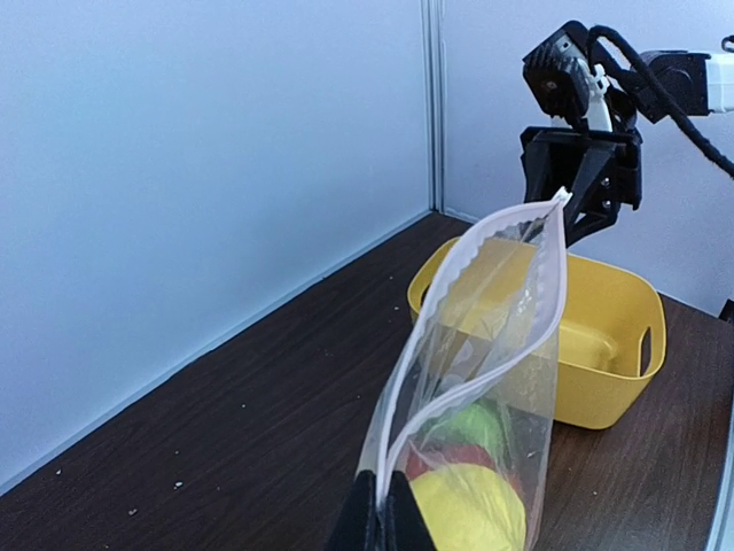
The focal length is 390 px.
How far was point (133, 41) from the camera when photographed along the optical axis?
346 mm

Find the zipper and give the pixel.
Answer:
(451, 268)

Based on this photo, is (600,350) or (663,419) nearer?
(663,419)

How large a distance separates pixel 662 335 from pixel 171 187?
0.643 metres

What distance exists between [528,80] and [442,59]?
62.2cm

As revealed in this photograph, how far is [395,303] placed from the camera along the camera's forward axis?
2.065ft

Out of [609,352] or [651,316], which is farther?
[609,352]

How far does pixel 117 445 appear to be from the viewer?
1.375 ft

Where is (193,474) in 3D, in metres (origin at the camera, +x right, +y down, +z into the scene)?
(-0.221, 0.225, 0.391)

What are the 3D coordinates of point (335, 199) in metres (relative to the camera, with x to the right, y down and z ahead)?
(-0.077, -0.163, 0.696)

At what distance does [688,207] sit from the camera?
526 mm

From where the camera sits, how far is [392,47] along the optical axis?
65.8 centimetres

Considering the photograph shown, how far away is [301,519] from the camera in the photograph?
1.143 feet

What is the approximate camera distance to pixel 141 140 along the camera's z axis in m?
0.409

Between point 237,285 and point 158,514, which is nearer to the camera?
point 158,514

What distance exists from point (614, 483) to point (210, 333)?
0.610 metres

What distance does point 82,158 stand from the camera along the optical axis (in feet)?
1.175

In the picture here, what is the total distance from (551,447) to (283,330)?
42.2 centimetres
